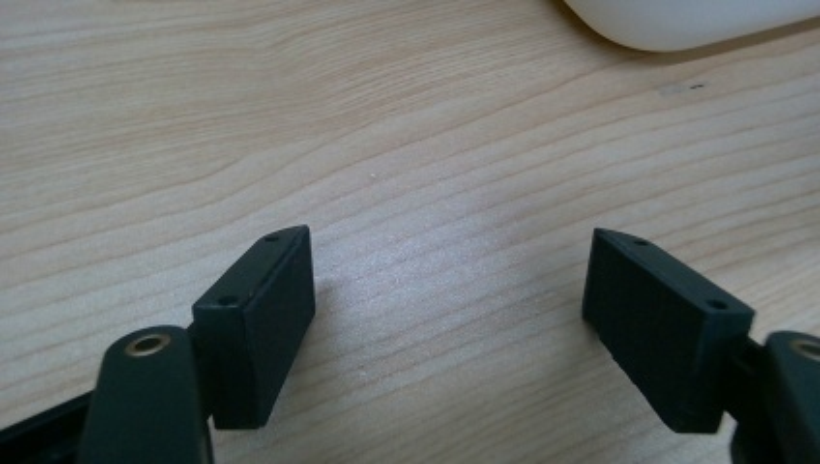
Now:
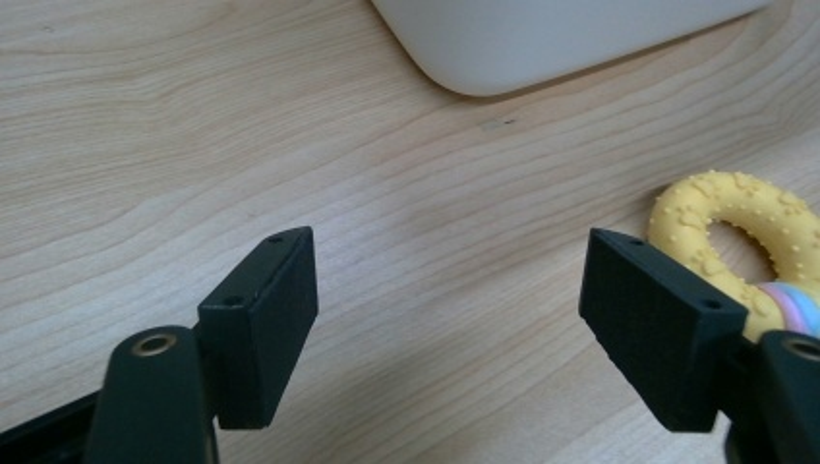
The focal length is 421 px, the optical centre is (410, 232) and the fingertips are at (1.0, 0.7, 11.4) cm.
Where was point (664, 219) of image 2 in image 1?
out of view
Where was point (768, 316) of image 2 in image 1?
out of view
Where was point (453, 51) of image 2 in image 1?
out of view
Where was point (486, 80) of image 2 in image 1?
[665, 31]
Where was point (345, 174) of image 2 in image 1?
[489, 138]
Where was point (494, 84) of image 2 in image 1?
[675, 37]
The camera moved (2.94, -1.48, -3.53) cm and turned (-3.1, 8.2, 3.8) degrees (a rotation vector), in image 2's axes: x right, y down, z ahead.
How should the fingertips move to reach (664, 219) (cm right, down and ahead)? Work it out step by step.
Same point in image 1: out of view, so can't triangulate
Estimated depth ~ 15.5 cm
Right of the camera = (x - centre x) * depth / focal length = (664 - 410) * 15.5 / 421 = 9.4 cm
Down from the camera = (y - centre y) * depth / focal length = (219 - 232) * 15.5 / 421 = -0.5 cm
Offset = (right, down, depth) - fingertips = (9.4, -0.5, 15.5) - (1.0, 0.7, 11.4) = (8.4, -1.2, 4.1) cm
Between the fingers? no
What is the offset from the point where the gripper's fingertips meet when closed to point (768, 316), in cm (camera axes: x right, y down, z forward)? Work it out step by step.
Same point in image 1: out of view, so can't triangulate
Estimated depth ~ 13.6 cm
Right of the camera = (x - centre x) * depth / focal length = (768 - 410) * 13.6 / 421 = 11.6 cm
Down from the camera = (y - centre y) * depth / focal length = (316 - 232) * 13.6 / 421 = 2.7 cm
Offset = (right, down, depth) - fingertips = (11.6, 2.7, 13.6) - (1.0, 0.7, 11.4) = (10.6, 2.0, 2.2) cm
Between the fingers? no
